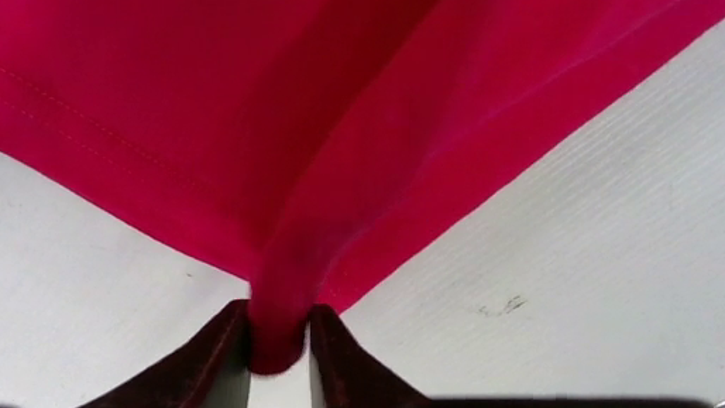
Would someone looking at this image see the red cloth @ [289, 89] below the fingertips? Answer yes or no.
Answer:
no
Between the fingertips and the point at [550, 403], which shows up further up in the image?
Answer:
the fingertips
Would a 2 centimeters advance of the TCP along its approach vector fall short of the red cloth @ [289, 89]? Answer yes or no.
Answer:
yes
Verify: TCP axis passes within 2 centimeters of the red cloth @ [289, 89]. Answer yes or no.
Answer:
no
